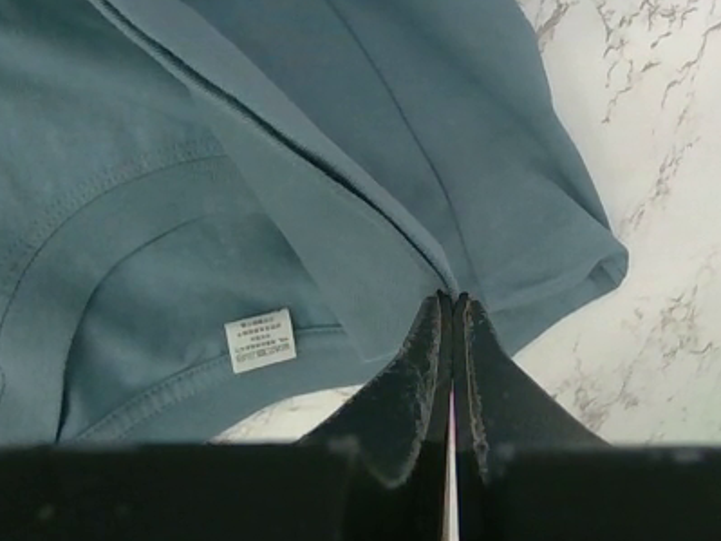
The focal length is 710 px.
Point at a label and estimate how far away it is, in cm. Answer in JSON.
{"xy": [259, 341], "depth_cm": 28.2}
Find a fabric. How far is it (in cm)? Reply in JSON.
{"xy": [223, 156], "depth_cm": 25.7}
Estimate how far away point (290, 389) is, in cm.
29.1
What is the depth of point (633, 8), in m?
0.320
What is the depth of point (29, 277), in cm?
23.7
